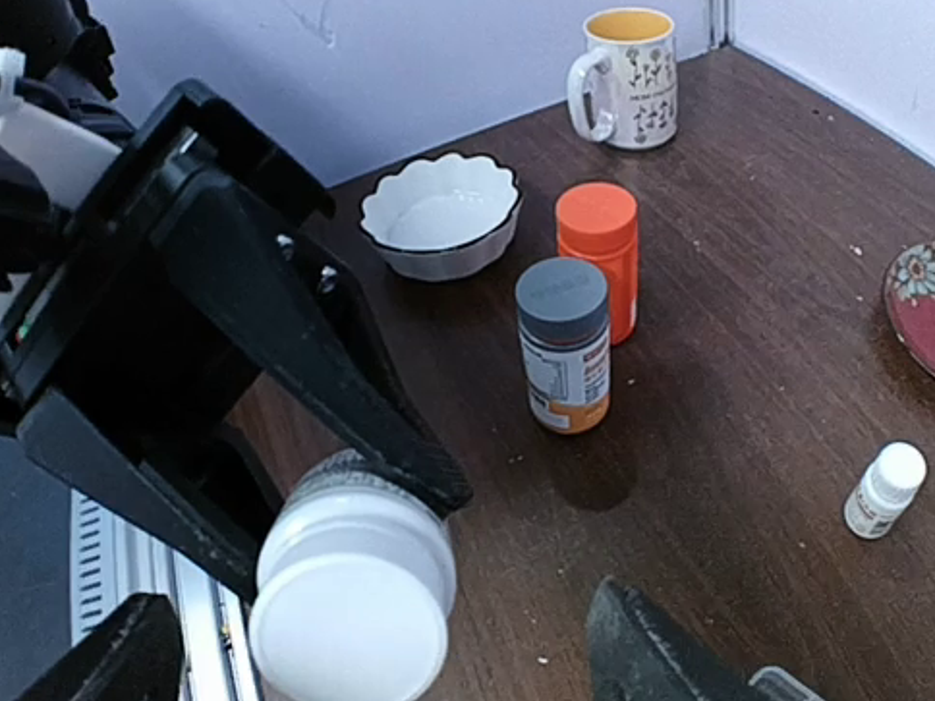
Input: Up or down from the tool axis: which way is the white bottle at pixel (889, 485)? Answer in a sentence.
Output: It's down.
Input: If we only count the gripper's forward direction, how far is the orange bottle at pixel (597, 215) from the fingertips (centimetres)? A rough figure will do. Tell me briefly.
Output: Still 31 cm.
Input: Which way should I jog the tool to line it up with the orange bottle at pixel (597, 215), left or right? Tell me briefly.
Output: Right, that's it.
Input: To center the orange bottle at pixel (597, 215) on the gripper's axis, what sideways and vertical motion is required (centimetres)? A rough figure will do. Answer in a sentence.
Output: You'd move 13 cm right and 3 cm down.
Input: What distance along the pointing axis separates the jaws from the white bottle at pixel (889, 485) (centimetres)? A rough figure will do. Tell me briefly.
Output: Something like 13 cm.
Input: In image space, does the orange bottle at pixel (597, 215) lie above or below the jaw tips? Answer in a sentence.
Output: The orange bottle at pixel (597, 215) appears above the jaw tips in the image.
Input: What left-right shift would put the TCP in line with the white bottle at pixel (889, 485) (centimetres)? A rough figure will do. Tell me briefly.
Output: Close to 26 cm right.
